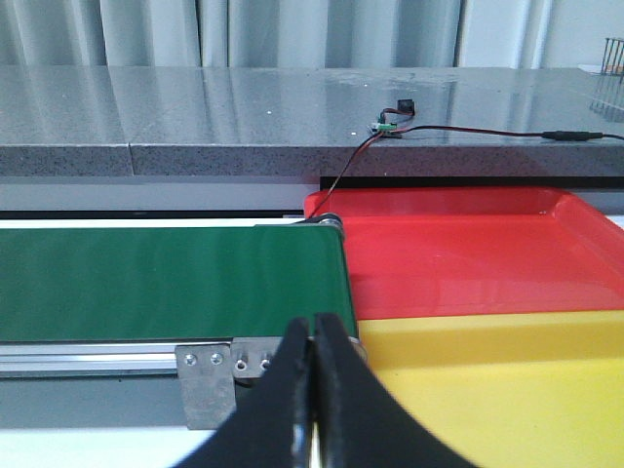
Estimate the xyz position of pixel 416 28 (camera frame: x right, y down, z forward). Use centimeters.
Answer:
(25.9, -46.5, 115.9)

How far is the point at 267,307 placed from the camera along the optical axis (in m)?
0.317

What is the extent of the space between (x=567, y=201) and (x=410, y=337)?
0.343 meters

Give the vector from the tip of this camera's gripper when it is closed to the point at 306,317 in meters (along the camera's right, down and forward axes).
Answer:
(-0.004, 0.028, 0.189)

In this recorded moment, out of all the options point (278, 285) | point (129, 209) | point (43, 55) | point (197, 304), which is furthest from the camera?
point (43, 55)

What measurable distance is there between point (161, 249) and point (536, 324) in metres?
0.295

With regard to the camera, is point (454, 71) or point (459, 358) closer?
point (459, 358)

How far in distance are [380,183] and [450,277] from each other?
0.539ft

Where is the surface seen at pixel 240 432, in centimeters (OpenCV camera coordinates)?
(-1.0, 3.0, 6.9)

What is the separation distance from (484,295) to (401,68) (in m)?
0.788

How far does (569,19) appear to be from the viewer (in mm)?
1122

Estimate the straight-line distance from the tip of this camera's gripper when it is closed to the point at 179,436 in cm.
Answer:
23.6

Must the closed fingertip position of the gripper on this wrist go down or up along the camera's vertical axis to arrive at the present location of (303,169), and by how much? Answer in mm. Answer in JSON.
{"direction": "up", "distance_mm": 95}

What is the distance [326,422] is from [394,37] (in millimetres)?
1186

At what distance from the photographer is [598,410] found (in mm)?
326

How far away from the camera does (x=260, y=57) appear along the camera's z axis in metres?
1.179

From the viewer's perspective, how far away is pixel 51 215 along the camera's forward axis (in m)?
0.604

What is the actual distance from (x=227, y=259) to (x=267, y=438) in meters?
0.310

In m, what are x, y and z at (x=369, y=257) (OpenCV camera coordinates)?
(0.064, 0.037, 0.509)

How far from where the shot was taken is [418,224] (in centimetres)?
58.2

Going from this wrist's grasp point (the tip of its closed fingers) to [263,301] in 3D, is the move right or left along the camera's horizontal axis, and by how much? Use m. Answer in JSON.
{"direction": "left", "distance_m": 0.033}

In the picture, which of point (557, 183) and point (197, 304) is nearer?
point (197, 304)

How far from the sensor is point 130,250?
0.384m

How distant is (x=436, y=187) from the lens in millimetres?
594

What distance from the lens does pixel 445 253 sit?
0.519m

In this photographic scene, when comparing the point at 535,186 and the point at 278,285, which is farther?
the point at 535,186

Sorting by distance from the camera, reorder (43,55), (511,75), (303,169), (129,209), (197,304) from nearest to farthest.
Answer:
(197,304), (303,169), (129,209), (511,75), (43,55)
